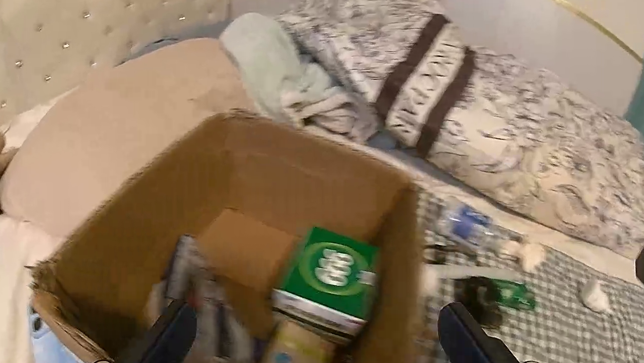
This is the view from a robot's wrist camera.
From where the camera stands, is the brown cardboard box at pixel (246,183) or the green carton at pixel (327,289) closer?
The green carton
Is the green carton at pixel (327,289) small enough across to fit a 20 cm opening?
Yes
